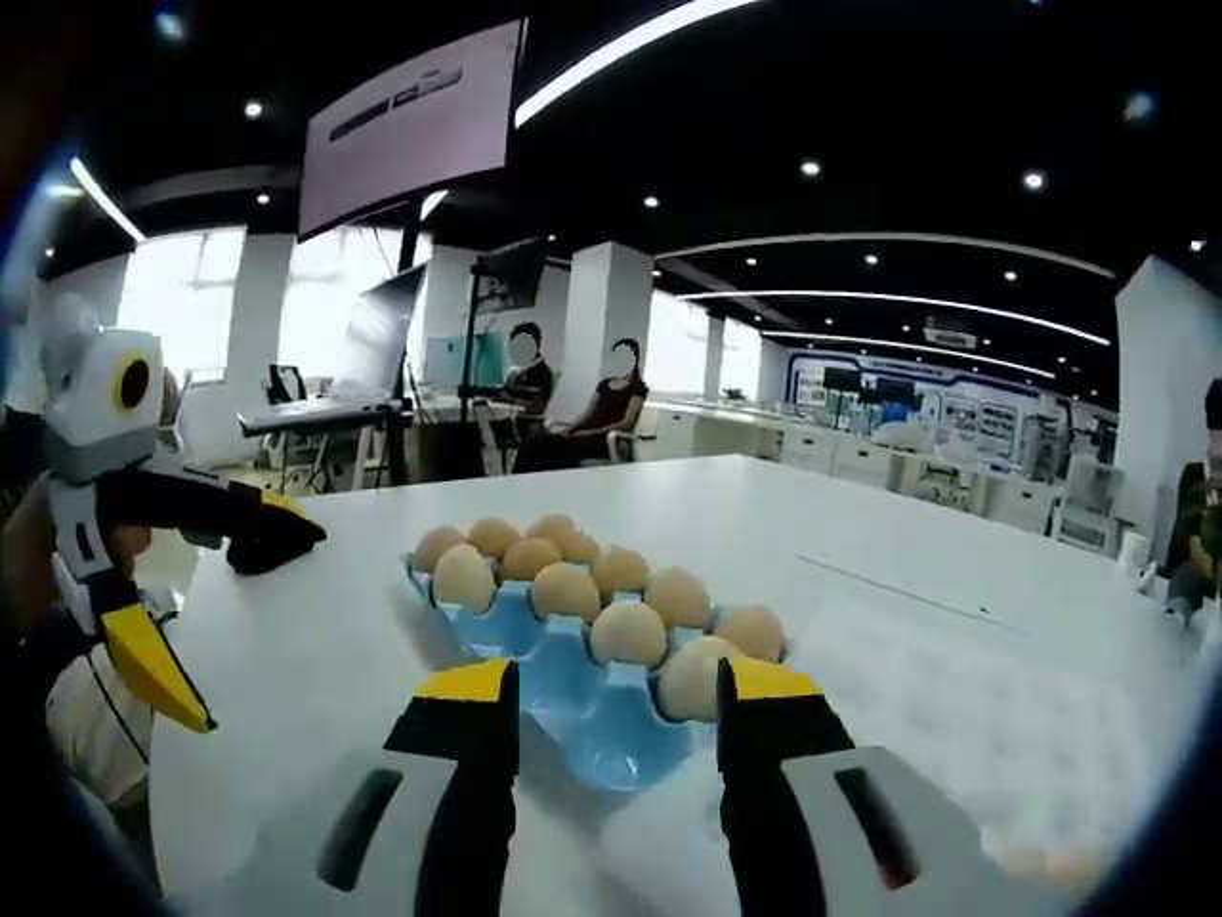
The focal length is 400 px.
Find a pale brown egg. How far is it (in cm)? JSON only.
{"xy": [562, 591], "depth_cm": 21.8}
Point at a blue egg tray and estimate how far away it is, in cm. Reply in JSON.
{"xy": [596, 707], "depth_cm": 15.8}
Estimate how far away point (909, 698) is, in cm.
14.5
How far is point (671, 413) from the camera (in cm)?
343.6
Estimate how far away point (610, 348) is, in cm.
442.0
